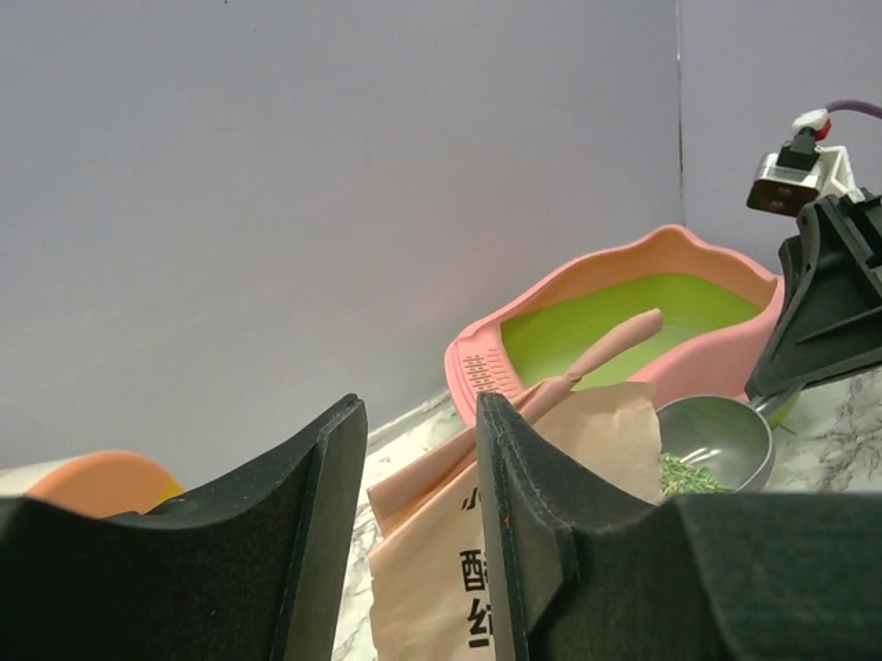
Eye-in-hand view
How far do the arm's fingertips sit from the beige bag at <430, 613>? Reply in plain English. My estimate: 6.5 inches.
